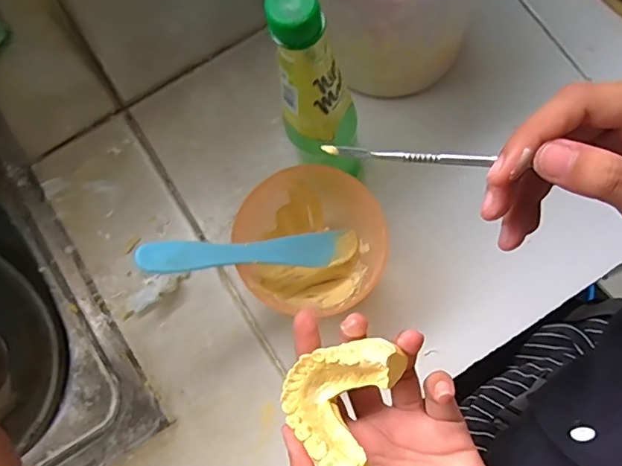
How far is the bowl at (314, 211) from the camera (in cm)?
43.5
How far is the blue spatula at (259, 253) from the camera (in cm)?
39.8
